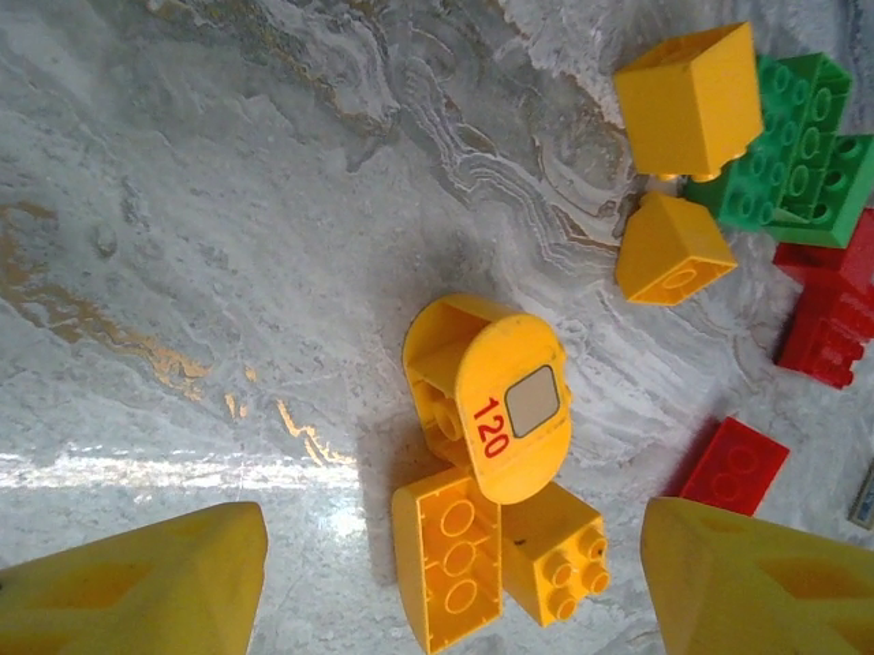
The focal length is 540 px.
How wide should I open the fingers to get around the yellow brick at (675,251), in millimetres?
=> Around 43 millimeters
What distance separates the green lego at (824,221) from the camera, in millimetres?
=> Around 239 millimeters
